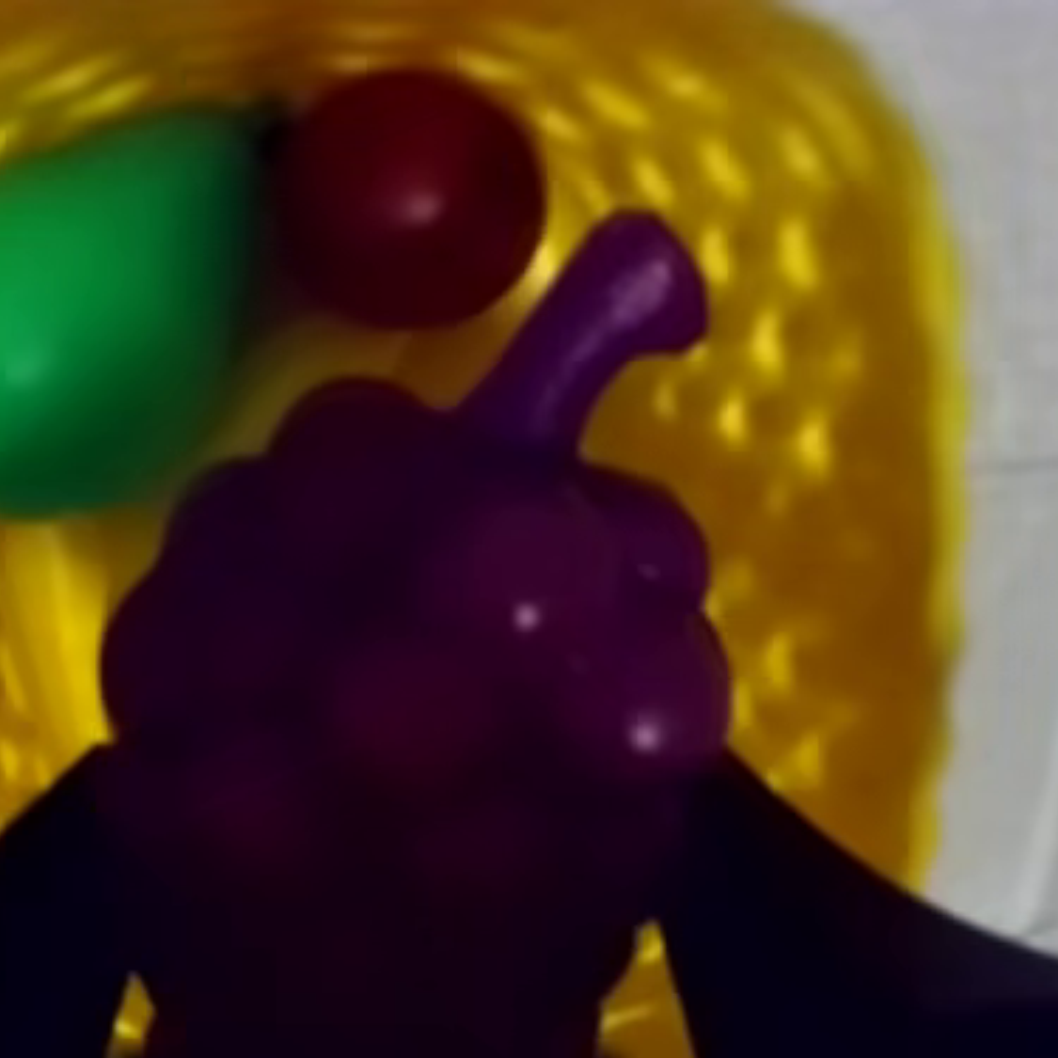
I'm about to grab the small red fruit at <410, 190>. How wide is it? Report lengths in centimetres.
About 4.6 centimetres.
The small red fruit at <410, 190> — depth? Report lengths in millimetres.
About 172 millimetres.
